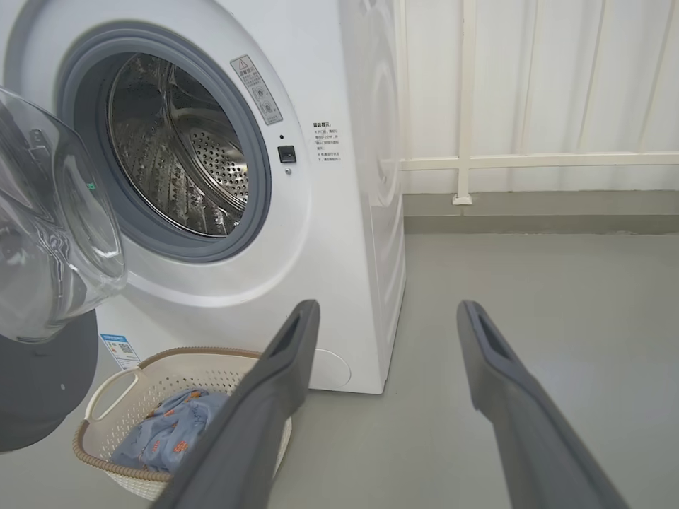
- the surface at (544,52) z-depth (centimetres): 98.2
- the surface at (109,254) / the surface at (588,382) distance (centimetres): 76.5
- depth to the surface at (588,382) (centimetres): 58.4
- range to the surface at (375,481) (centimetres): 50.7
- closer one (the surface at (578,185), the surface at (361,360)): surface at (361,360)
